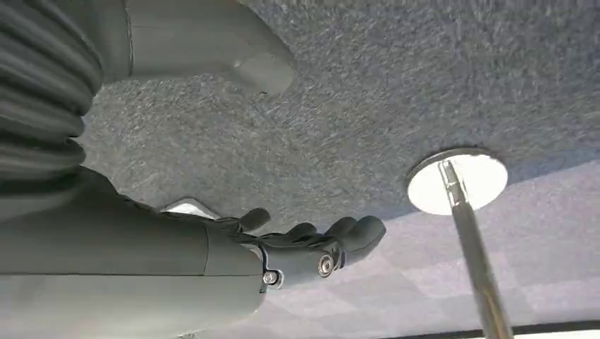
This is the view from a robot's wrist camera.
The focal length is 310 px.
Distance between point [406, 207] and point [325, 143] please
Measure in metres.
~0.419 metres

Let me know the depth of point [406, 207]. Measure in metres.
~1.103 metres

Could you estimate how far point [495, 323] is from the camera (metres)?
~0.699 metres

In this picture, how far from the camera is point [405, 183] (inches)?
~39.9 inches

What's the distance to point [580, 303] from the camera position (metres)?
~1.575 metres

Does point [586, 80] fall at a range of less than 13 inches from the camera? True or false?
false

